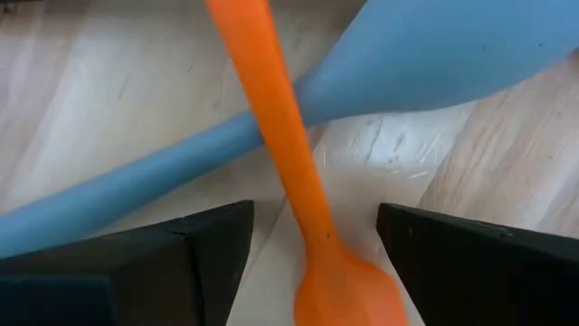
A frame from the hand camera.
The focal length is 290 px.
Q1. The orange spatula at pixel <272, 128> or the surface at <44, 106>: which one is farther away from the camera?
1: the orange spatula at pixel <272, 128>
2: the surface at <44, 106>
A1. 2

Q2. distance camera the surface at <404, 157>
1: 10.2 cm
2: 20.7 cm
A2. 1

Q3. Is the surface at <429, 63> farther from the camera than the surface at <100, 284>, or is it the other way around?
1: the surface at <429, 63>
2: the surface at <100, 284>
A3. 1

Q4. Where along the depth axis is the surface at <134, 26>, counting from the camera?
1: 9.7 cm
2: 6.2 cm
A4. 1

